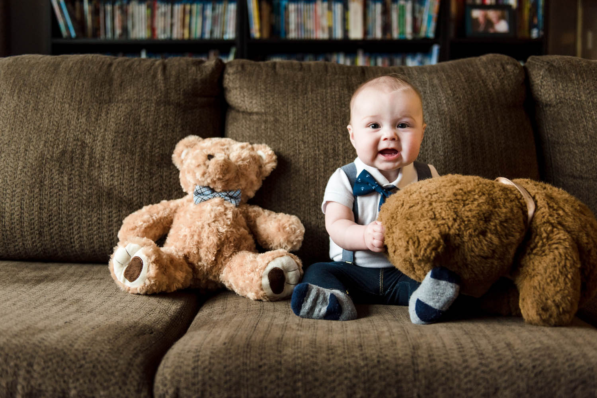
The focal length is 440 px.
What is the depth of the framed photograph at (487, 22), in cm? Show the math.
Edges: (465, 20), (515, 20)
Real size ≈ 29.1 cm
Size in pixels = 515 - 465 = 50 px
Depth = focal length × real size / size in pixels = 440 × 29.1 / 50 = 256.1 cm
